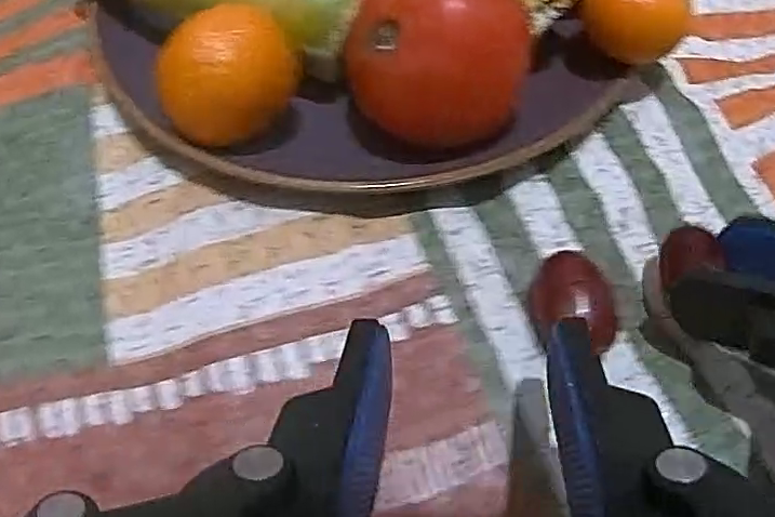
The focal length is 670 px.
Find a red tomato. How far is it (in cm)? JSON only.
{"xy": [438, 45], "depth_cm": 15.6}
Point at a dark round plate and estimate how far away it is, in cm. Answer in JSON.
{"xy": [323, 148], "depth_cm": 18.0}
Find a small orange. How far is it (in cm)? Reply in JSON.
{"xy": [228, 69], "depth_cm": 15.4}
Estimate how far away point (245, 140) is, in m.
0.17
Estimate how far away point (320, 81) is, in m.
0.20
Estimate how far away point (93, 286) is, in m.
0.15
